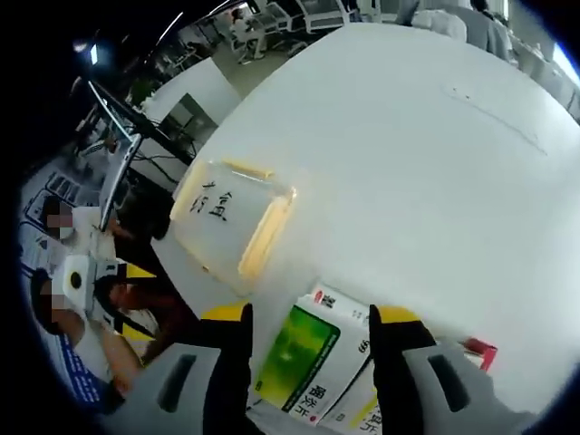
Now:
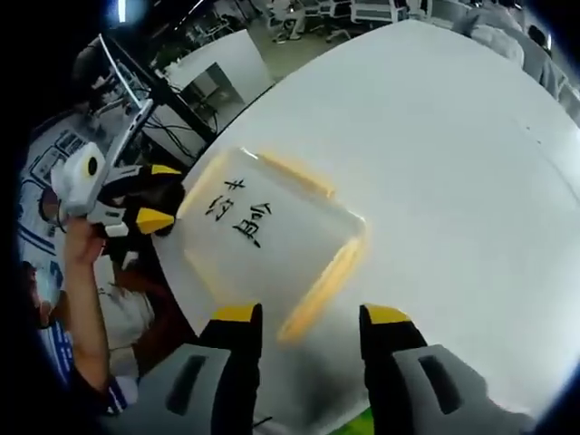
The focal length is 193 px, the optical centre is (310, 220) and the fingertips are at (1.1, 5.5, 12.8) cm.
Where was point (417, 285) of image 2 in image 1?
[332, 223]
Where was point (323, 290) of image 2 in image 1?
[262, 234]
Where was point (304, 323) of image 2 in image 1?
[254, 263]
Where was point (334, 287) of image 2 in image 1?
[272, 233]
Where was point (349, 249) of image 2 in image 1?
[278, 205]
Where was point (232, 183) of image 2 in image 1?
[207, 185]
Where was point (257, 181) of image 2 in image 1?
[223, 179]
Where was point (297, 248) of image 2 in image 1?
[248, 214]
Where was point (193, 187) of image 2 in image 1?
[180, 195]
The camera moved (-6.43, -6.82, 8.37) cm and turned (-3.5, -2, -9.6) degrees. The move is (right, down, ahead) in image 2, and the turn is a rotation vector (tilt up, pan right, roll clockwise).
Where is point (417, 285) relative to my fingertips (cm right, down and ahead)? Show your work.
Match in image 1: (332, 223)
Lens distortion: too large to triangulate
Estimated depth ~ 15.1 cm
Right of the camera ~ 9.9 cm
Down from the camera ~ 6.0 cm
Offset = (right, down, depth) - fingertips = (9.9, 6.0, 15.1) - (1.1, 5.5, 12.8) = (8.8, 0.5, 2.3) cm
Would the fingertips close on that exact spot? no
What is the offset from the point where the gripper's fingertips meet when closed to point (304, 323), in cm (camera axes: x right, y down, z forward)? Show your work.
Match in image 1: (254, 263)
Lens distortion: too large to triangulate
Estimated depth ~ 16.5 cm
Right of the camera ~ -0.6 cm
Down from the camera ~ 9.9 cm
Offset = (right, down, depth) - fingertips = (-0.6, 9.9, 16.5) - (1.1, 5.5, 12.8) = (-1.7, 4.4, 3.7) cm
Would the fingertips close on that exact spot? no
